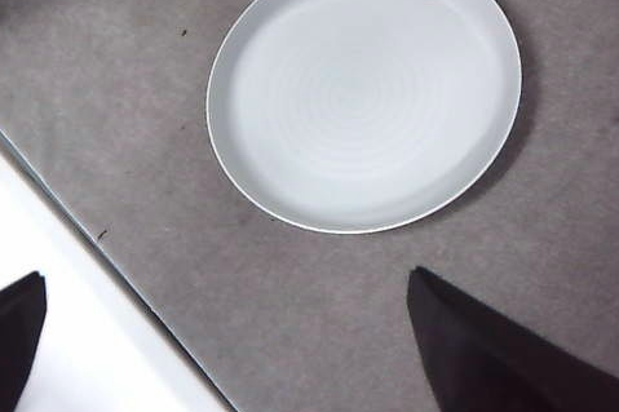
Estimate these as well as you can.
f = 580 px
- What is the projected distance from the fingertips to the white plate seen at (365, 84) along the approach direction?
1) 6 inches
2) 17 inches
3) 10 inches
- 3) 10 inches
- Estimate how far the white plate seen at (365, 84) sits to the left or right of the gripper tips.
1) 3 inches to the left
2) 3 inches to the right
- 2) 3 inches to the right
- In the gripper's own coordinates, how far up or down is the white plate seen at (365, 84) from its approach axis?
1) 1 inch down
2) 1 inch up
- 1) 1 inch down
